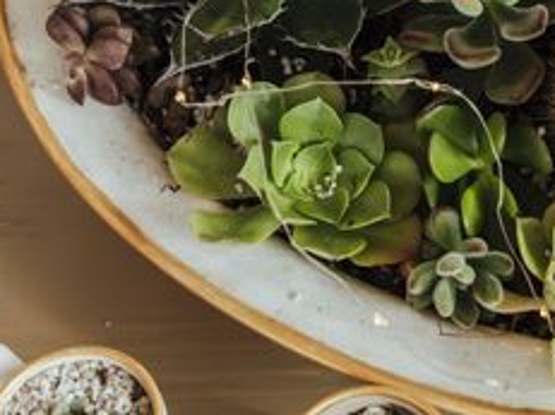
The estimated depth of the arrangement of succulents near column 491, row 61 from the camera is 63.8 centimetres.
The estimated depth of the spot at pixel column 395, row 305 from the camera is 63.5 centimetres.
The estimated depth of the spot at pixel column 443, row 188 from the camera is 64.5 centimetres.
